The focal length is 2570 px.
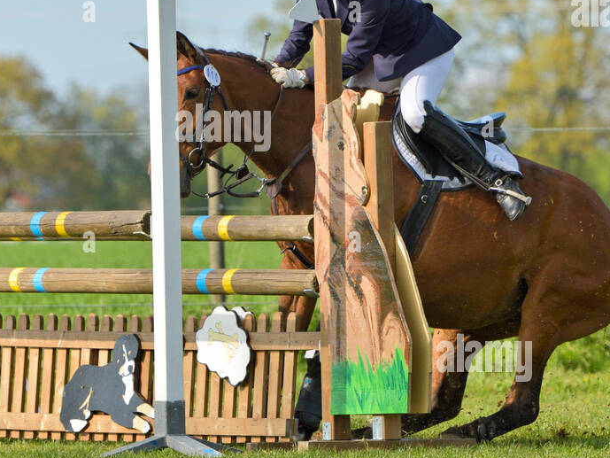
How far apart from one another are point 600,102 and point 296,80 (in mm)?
62486

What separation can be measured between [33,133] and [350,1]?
8421 mm

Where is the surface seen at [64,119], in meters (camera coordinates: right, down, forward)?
(-5.95, -2.71, 63.39)

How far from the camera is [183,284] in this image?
11583mm

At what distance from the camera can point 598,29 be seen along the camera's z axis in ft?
239

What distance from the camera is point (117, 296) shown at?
23.5 metres

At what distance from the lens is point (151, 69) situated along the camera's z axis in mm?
11174

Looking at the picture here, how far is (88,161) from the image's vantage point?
149ft

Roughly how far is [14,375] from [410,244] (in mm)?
2122

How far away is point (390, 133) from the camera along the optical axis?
1128 centimetres

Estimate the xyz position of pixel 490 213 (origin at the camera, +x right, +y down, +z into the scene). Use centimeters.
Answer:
(87, -7, 1211)

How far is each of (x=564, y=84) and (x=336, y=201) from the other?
61.8 metres

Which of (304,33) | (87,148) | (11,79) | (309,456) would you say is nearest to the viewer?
(309,456)

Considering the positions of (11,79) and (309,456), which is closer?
(309,456)

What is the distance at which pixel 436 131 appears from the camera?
11.8 meters

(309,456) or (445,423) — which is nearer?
(309,456)

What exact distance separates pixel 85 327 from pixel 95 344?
0.87 feet

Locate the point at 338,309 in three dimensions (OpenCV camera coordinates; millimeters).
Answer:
(146, 351, 11232)

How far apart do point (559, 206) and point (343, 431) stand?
5.88ft

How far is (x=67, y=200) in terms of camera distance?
46793 millimetres

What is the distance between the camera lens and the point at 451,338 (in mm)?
13164

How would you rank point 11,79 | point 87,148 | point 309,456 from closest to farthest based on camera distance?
point 309,456 → point 87,148 → point 11,79

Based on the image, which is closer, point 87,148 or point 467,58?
point 87,148
